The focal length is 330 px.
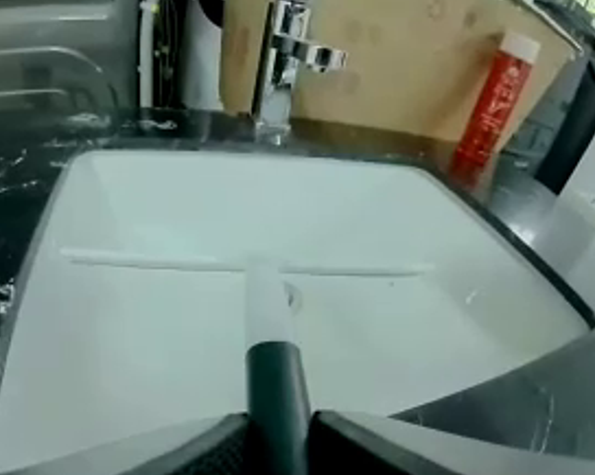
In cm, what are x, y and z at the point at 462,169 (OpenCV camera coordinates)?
(24.4, -10.1, 46.3)

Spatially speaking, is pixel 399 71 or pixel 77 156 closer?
pixel 77 156

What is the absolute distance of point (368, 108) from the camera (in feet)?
1.613

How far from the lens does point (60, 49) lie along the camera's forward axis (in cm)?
47.2

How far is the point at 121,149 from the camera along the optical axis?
300 mm

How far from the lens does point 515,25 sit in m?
0.425

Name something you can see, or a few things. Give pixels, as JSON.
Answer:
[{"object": "squeegee", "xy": [276, 386]}, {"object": "white sink", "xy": [117, 357]}]

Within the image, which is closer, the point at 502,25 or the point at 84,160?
the point at 84,160

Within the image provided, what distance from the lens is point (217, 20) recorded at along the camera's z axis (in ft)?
3.415

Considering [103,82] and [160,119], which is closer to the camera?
[160,119]

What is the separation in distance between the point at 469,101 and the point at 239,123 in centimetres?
39.3

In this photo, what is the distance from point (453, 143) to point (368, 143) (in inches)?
8.55

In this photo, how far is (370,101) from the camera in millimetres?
484

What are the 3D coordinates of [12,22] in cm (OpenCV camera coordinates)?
(-48.9, -38.8, 40.6)

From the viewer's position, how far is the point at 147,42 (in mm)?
534

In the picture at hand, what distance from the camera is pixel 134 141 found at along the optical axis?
1.035 ft

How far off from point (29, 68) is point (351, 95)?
57.8 cm

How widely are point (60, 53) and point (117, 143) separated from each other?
38.5 centimetres
